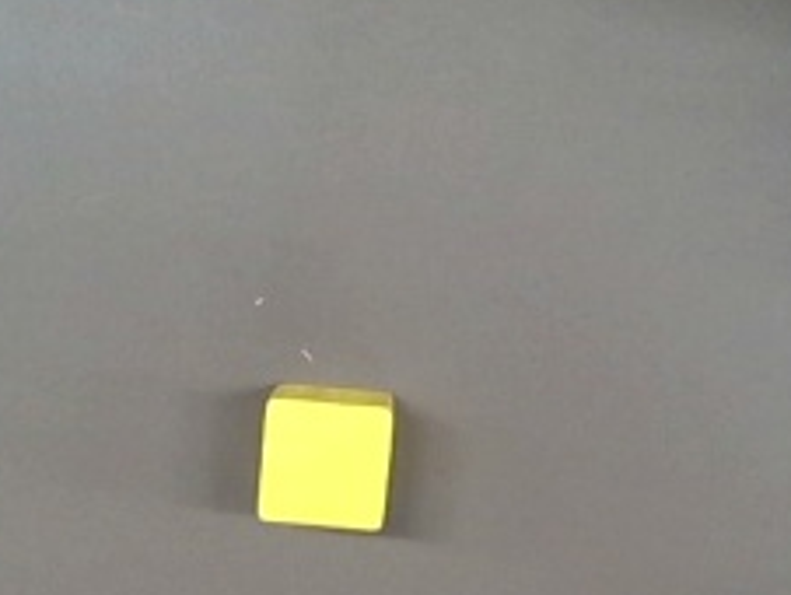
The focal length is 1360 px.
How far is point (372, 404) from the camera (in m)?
0.529
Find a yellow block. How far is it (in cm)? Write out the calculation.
Location: (327, 435)
Endpoints: (321, 528), (331, 388)
Span in the image = √((331 − 321)² + (528 − 388)²) = 140 px
Physical span ≈ 5.5 cm
Distance = focal length × physical span ÷ span in the image = 1360 × 5.5 ÷ 140 = 53.4 cm
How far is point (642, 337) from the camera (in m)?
0.562
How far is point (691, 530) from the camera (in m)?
0.576
